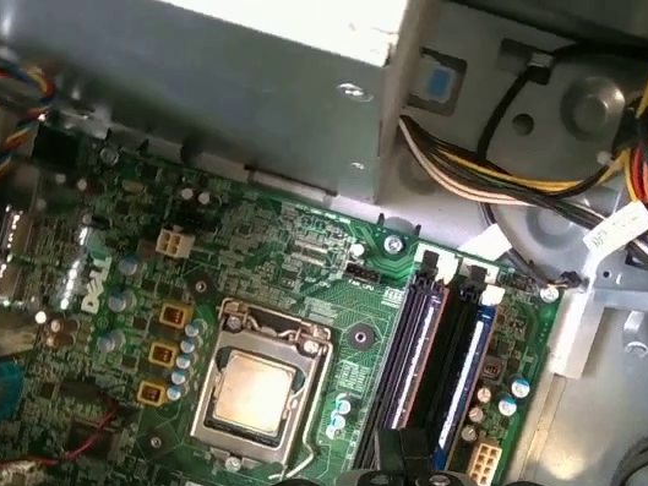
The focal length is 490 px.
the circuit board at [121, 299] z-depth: 21 cm
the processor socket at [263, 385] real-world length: 7 cm
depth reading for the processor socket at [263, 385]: 21 cm
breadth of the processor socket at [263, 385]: 5 cm
